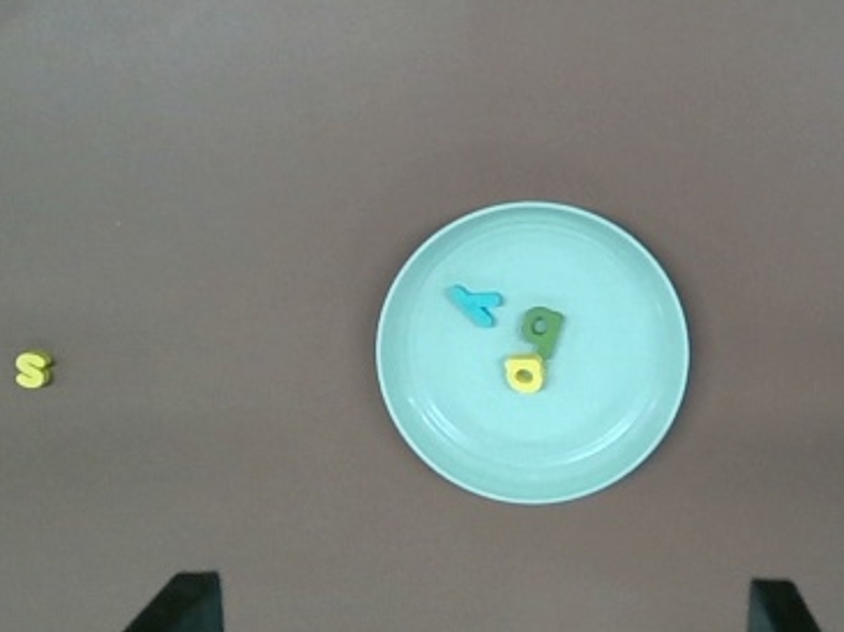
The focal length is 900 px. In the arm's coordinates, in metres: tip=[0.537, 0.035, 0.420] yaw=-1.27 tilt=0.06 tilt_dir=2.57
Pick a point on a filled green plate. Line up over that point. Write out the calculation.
Filled green plate: pixel (605, 409)
Going straight down, the gripper lands at: (558, 266)
Offset right in the picture ≈ 0.030 m
Offset up in the picture ≈ -0.096 m
Picture right, in the arm's axes = (cos(yaw), sin(yaw)) = (cos(-1.27), sin(-1.27)) = (0.296, -0.955)
Picture up, in the arm's axes = (-sin(yaw), cos(yaw)) = (0.955, 0.296)
Move = offset right × picture right + offset up × picture up = 0.030 × (0.296, -0.955) + (-0.096) × (0.955, 0.296) = (-0.083, -0.057) m
Target = tip + move = (0.537, 0.035) + (-0.083, -0.057) = (0.454, -0.022) m
Distance to move = √((-0.083)² + (-0.057)²) = 0.101 m
Lined up before the move (within 0.02 m)? 0.101 ≥ 0.02, so no
